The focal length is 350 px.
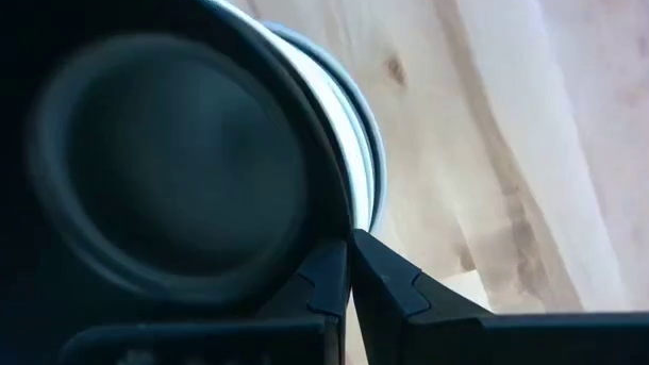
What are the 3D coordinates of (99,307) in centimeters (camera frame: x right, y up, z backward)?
(-9.4, -5.2, -14.2)

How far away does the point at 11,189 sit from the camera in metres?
0.14

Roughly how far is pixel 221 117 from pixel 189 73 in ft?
0.06

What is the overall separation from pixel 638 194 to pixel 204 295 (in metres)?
0.27

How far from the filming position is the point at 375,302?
7.9cm

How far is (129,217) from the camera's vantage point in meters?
0.15

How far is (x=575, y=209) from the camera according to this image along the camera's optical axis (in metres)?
0.23

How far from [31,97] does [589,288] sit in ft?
1.11

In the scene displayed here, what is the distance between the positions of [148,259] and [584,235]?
0.27 metres

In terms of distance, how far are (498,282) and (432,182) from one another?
90mm

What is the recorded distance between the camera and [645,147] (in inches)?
8.63

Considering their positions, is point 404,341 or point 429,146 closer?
point 404,341

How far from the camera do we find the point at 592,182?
0.749ft

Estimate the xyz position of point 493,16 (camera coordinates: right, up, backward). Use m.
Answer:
(0.105, 0.103, -0.216)

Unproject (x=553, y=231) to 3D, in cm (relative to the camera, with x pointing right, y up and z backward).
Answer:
(15.9, -3.4, -23.9)

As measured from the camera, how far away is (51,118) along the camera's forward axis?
13.5 cm

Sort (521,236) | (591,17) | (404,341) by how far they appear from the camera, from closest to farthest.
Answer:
(404,341) < (591,17) < (521,236)

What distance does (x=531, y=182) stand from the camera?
0.767 ft

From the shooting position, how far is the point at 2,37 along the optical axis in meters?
0.12

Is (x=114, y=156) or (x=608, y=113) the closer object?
(x=114, y=156)

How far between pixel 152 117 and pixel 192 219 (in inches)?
1.71

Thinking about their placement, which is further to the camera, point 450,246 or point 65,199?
point 450,246

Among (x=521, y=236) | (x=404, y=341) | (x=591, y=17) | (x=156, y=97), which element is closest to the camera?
(x=404, y=341)
